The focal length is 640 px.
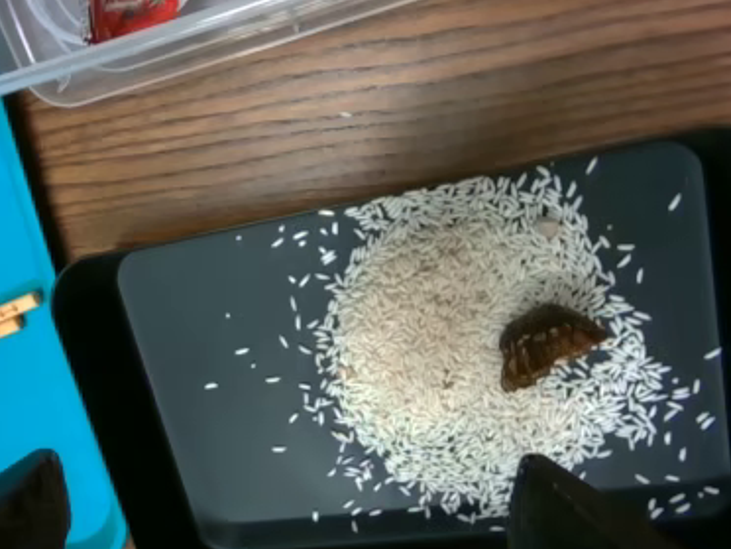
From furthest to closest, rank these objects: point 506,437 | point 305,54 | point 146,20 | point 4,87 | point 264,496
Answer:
point 264,496
point 506,437
point 305,54
point 146,20
point 4,87

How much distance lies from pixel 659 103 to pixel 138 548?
28.8cm

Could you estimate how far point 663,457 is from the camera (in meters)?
0.295

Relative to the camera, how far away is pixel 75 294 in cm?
26.2

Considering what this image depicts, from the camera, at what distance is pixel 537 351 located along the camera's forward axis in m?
0.256

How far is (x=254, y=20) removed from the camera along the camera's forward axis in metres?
0.247

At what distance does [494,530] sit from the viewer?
31.2 cm

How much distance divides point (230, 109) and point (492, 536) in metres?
0.230

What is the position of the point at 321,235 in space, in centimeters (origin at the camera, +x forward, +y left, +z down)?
(27.5, 2.0, -1.7)

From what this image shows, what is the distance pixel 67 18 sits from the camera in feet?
0.822

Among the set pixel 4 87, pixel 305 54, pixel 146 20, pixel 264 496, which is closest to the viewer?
pixel 4 87

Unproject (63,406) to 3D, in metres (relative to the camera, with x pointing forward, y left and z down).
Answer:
(0.314, 0.156, 0.068)

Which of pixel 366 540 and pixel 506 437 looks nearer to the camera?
pixel 506 437

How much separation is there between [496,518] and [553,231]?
13.9cm

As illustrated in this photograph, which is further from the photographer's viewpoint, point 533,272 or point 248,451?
point 248,451

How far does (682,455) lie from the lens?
0.966 ft

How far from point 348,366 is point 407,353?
0.094 feet

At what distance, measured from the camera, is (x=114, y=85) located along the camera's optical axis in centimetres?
25.6

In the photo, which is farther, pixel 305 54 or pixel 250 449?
pixel 250 449

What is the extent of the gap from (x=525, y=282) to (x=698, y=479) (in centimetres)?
11.8

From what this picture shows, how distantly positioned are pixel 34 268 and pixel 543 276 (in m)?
0.233

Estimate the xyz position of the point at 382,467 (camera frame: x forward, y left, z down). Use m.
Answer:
(0.308, -0.007, 0.091)

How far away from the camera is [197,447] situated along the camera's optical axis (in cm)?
31.4
